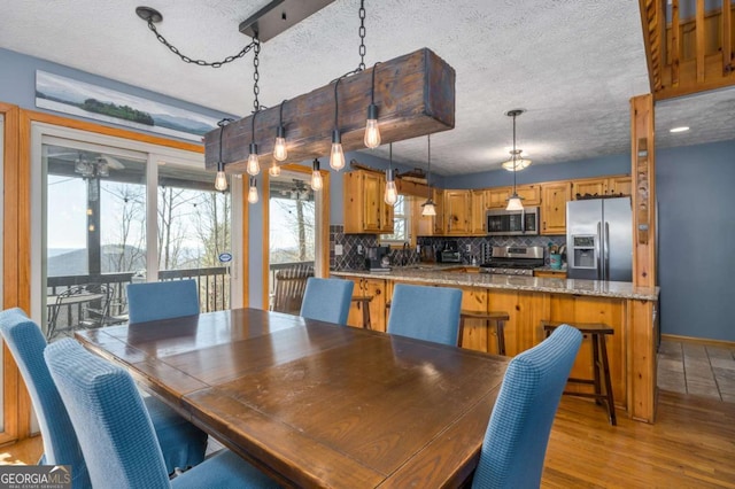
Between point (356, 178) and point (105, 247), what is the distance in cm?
263

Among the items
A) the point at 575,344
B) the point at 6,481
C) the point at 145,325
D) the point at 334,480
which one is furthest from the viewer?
the point at 145,325

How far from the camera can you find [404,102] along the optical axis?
4.51 ft

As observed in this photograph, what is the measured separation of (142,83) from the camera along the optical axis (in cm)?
279

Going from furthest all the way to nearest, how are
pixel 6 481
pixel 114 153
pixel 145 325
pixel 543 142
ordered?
pixel 543 142 → pixel 114 153 → pixel 145 325 → pixel 6 481

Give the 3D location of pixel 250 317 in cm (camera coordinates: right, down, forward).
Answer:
(-77, 48, 240)

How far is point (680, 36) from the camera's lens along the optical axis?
128 inches

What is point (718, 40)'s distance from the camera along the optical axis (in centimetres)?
316

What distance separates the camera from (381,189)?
468 centimetres

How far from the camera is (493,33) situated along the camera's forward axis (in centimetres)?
216

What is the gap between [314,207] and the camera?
4289 mm

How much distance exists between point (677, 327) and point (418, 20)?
5136 mm

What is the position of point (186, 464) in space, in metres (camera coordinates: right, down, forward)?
(-0.78, 0.94, 1.57)

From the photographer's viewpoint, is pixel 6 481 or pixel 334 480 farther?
pixel 6 481

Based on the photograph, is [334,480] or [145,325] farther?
[145,325]

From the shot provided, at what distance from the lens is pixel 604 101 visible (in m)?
3.19

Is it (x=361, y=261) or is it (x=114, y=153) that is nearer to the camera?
(x=114, y=153)

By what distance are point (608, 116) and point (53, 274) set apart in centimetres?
490

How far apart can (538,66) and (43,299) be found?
3815 millimetres

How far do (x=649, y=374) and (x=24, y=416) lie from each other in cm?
420

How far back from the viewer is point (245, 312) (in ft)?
8.34

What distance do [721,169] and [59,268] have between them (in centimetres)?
688

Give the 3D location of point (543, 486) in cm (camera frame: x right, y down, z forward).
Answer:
(90, 123, 186)
